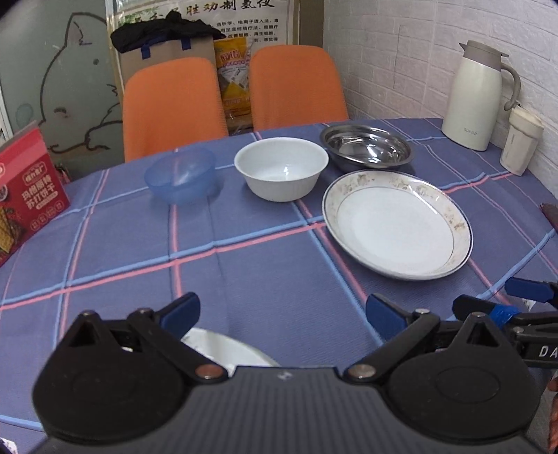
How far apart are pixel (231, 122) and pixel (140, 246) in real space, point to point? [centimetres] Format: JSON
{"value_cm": 92.3}
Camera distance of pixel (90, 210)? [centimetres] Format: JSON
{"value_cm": 31.6}
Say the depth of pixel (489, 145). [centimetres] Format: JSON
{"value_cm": 49.0}
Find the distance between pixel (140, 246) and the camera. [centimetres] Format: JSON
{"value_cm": 26.6}
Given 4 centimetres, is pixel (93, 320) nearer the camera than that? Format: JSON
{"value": false}
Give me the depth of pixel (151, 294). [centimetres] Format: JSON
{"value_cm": 22.2}
